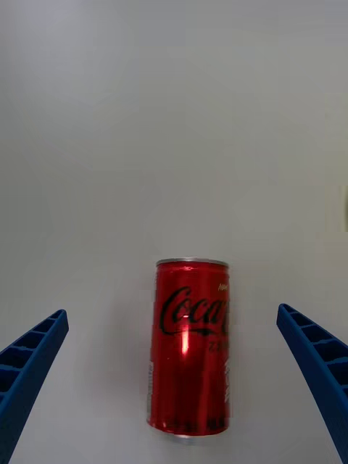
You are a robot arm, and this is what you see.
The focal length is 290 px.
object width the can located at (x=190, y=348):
0.05 meters.
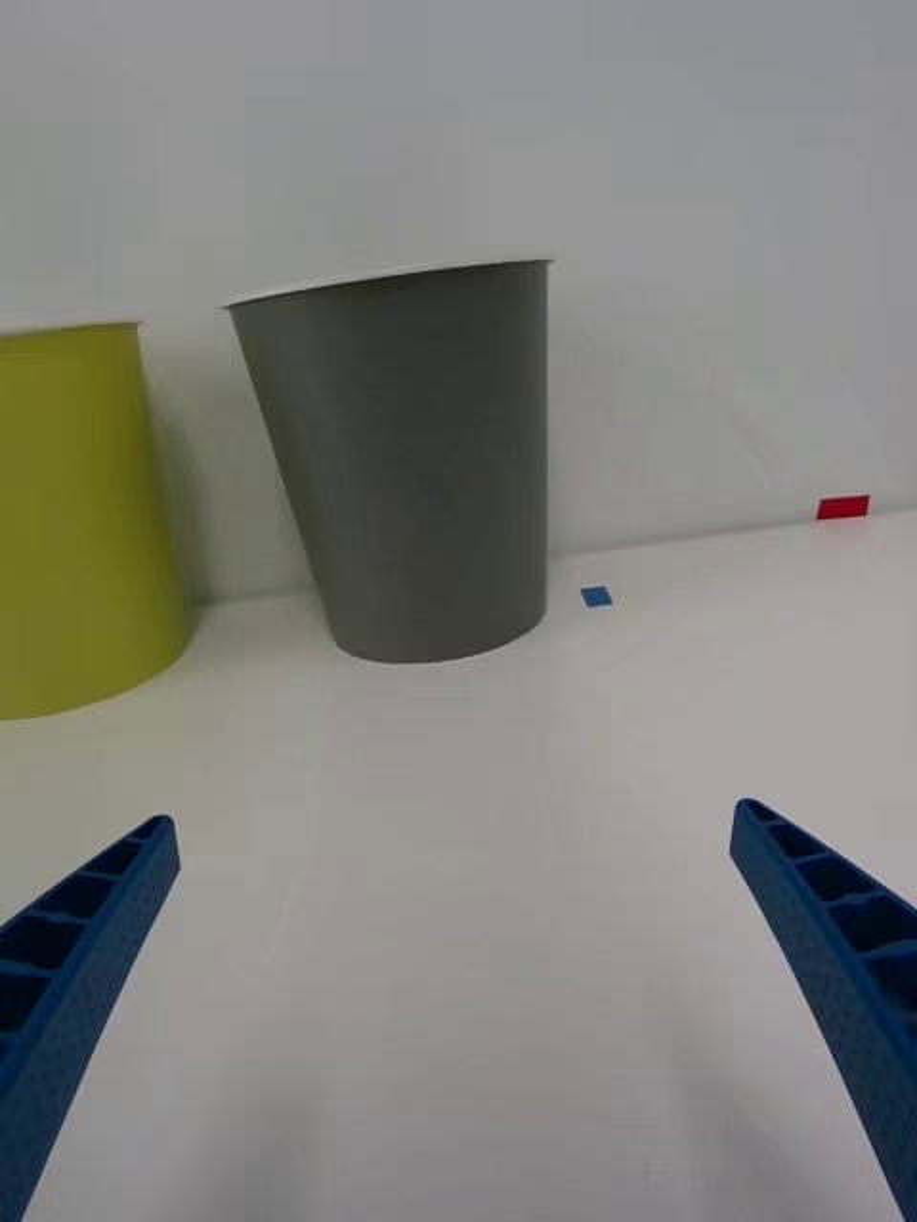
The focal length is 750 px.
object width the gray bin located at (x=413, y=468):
0.17 meters.
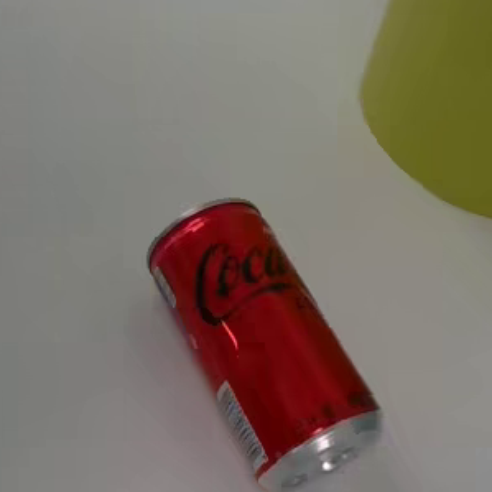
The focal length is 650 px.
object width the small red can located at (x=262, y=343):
0.05 meters.
